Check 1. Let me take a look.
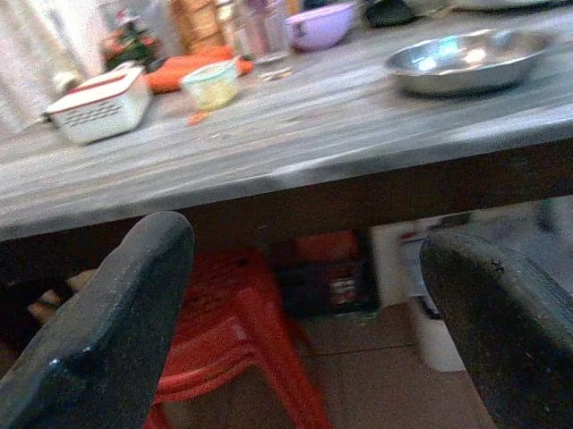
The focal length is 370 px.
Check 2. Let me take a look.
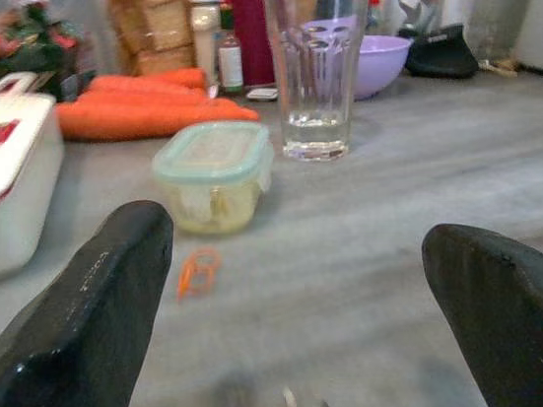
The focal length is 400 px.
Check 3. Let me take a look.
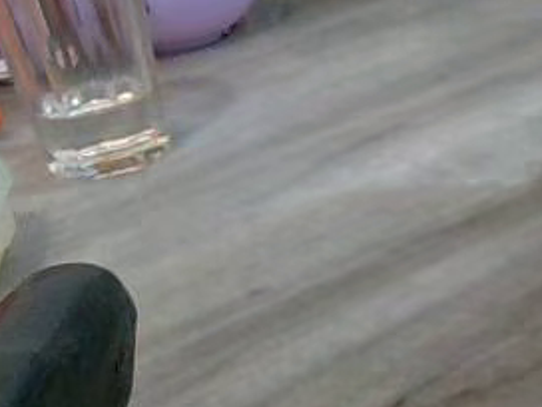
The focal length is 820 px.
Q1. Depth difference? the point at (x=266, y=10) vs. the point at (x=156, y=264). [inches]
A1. 12.8 inches

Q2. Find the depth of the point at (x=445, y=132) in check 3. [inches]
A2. 13.8 inches

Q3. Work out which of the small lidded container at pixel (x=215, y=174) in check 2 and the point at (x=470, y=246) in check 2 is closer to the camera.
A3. the point at (x=470, y=246) in check 2

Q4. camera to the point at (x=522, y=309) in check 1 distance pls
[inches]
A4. 2.5 inches

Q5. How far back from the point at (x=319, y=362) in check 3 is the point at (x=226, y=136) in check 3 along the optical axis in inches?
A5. 6.7 inches

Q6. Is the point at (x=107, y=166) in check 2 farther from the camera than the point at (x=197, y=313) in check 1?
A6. no

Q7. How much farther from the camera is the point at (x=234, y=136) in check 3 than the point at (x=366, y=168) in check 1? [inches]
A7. 4.2 inches

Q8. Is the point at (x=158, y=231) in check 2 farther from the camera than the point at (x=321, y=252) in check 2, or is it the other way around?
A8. the point at (x=321, y=252) in check 2

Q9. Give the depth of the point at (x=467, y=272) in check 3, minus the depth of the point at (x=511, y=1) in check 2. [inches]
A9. -13.7 inches

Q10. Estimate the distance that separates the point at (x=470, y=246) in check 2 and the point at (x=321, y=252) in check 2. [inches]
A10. 5.4 inches

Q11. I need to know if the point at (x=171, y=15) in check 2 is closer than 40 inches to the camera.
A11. yes

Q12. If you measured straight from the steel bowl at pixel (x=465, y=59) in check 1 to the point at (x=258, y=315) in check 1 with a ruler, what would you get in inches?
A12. 17.4 inches

